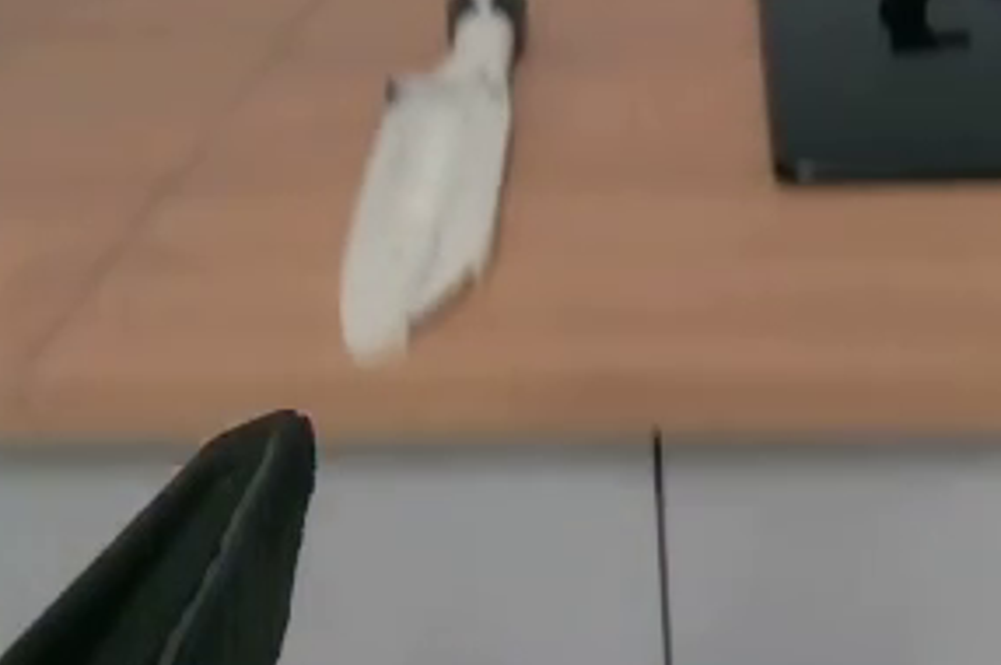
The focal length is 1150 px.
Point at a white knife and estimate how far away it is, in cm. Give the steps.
Position in the image: (421, 229)
Endpoints: (374, 143), (500, 172)
Size in the image = √((500 - 374)² + (172 - 143)²) = 129 px
Actual size ≈ 3.5 cm
Distance from the camera = focal length × actual size / size in the image = 1150 × 3.5 / 129 = 31.2 cm
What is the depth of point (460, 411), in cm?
28.9
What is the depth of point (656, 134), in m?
0.353
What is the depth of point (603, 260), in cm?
31.1
